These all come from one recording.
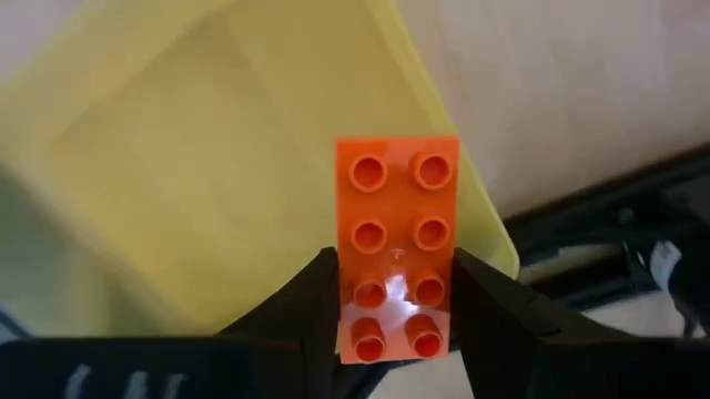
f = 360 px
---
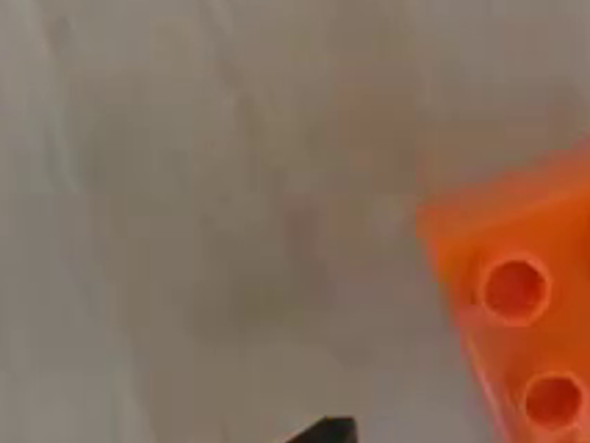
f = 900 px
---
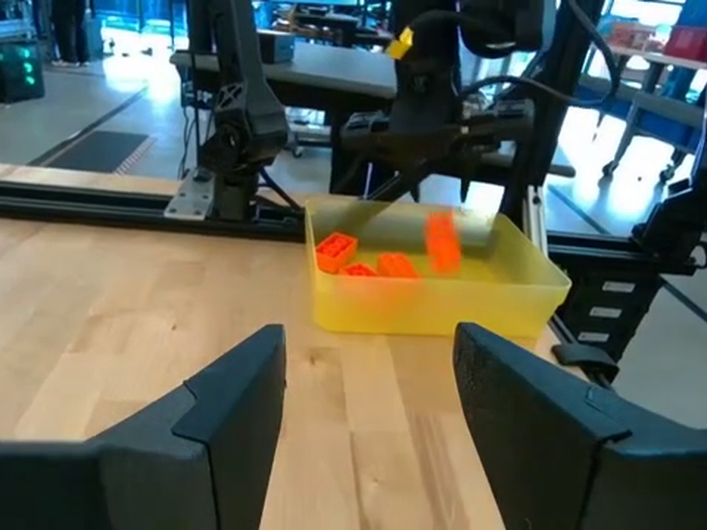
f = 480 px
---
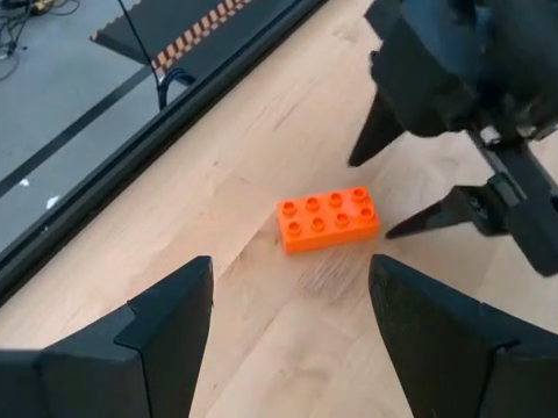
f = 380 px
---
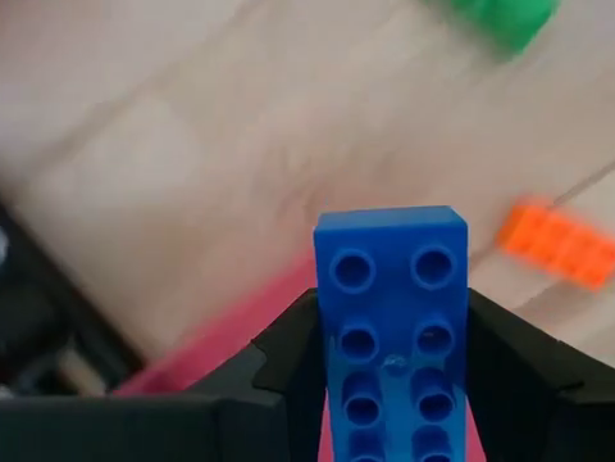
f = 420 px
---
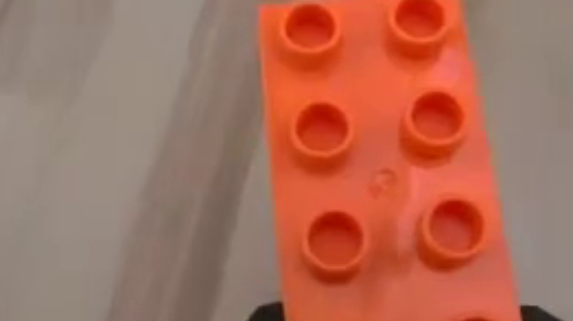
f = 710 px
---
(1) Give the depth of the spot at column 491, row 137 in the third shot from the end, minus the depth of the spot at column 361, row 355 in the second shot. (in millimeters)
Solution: 58
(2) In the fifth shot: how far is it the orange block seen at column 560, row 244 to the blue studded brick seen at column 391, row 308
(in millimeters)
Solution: 201
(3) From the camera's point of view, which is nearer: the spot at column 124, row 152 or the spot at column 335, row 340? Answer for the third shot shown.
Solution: spot at column 335, row 340
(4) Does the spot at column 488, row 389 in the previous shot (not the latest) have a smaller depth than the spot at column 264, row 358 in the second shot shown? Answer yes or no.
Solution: yes
